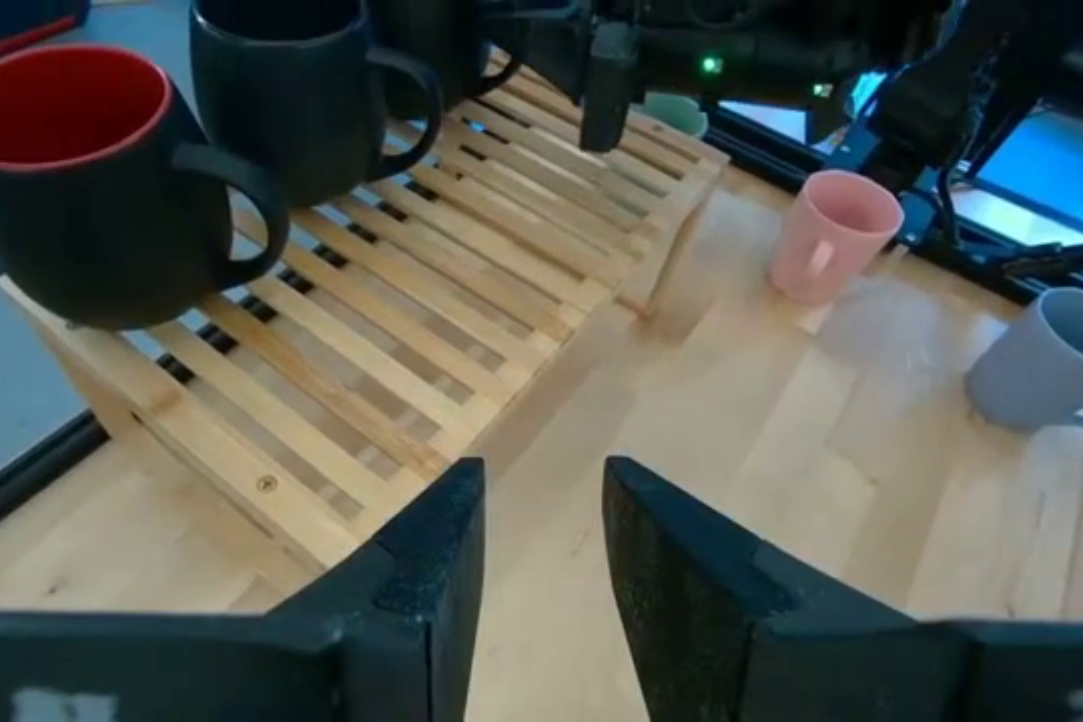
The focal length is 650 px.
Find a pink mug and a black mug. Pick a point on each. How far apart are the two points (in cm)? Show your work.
Pink mug: pixel (825, 249), depth ≈ 56.8 cm
Black mug: pixel (89, 173), depth ≈ 24.2 cm
Difference in the image plane ≈ 45.1 cm
Depth difference = 56.8 - 24.2 = 32.6 cm
Straight-line distance = sqrt(difference in the image plane^2 + depth difference^2) = sqrt(45.1^2 + 32.6^2) = 55.6 cm
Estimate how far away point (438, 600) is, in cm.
6.1
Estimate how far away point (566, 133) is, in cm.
46.8
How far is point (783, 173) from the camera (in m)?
0.725
